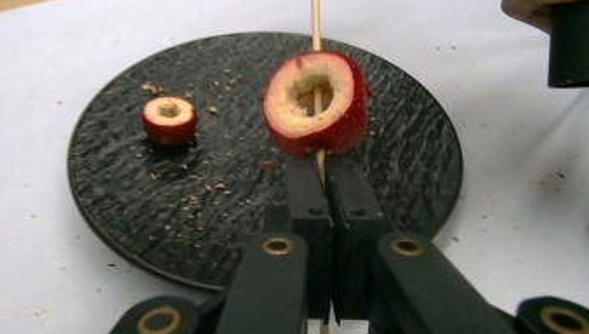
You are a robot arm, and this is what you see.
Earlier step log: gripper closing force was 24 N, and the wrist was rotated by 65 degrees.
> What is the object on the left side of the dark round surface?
It is a small red-skinned ring with a pale inside and a hole in the middle.
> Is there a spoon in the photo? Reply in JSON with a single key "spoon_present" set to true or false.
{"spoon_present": false}
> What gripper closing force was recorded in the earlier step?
24 N
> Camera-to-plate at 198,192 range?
The depth is 18.7 centimeters.
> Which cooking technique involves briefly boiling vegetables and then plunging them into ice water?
Blanching
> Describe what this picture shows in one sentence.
A black gripper holds a thin wooden stick that passes through a red-skinned ring with a pale inside, above a dark round plate with crumbs and a smaller ring on it.
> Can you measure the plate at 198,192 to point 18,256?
roughly 8.6 centimeters
